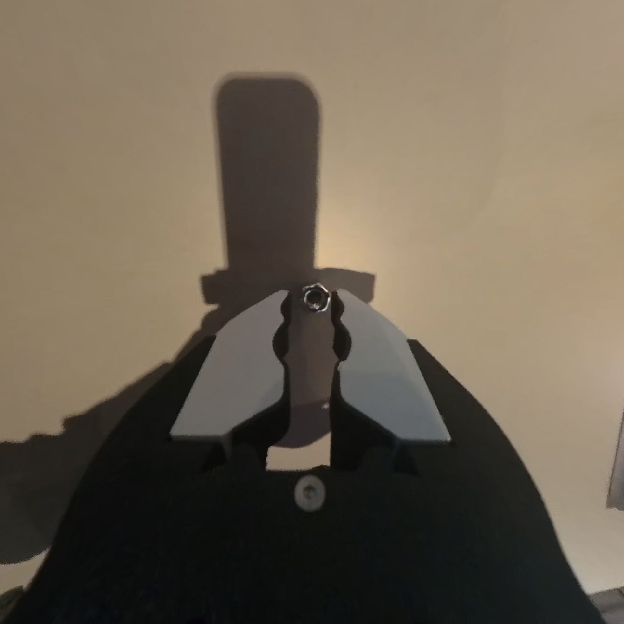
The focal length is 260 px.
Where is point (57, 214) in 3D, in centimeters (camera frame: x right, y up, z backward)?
(-12.7, 4.9, -13.1)

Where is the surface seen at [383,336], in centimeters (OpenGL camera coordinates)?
(2.6, -0.9, -9.5)

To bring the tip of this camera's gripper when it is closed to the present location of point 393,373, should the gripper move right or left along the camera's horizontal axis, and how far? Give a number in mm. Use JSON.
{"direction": "right", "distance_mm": 25}

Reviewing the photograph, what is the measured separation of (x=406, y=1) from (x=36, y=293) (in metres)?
0.229

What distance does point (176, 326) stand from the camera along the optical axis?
0.510 feet

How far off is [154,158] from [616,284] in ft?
0.897

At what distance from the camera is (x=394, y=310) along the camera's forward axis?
160mm

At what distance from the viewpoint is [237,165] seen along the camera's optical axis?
12.9cm

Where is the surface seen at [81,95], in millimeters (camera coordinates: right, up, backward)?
(-102, 96, -116)

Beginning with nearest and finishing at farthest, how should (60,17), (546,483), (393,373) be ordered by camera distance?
(393,373) < (60,17) < (546,483)

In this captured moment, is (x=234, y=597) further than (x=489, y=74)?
No

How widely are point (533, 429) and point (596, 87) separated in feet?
0.703

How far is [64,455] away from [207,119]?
234 millimetres

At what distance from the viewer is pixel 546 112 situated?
12.9 centimetres

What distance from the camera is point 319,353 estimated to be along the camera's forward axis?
0.168 metres

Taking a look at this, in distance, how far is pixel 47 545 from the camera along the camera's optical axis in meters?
0.212

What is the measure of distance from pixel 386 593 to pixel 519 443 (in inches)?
9.17

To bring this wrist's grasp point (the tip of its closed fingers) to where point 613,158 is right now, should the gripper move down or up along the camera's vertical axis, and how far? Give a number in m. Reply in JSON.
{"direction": "up", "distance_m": 0.072}

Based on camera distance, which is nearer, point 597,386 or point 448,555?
point 448,555

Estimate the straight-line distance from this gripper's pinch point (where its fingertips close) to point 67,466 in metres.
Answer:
0.215

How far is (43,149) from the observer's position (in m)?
0.121

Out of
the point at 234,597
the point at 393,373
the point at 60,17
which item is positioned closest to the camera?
the point at 234,597

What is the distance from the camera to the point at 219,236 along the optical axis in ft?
0.459

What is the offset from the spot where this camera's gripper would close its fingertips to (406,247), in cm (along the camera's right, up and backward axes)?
(5.3, 2.7, -0.4)

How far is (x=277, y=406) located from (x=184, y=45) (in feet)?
0.501

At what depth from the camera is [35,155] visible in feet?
0.400

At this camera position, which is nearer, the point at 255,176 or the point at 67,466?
the point at 255,176
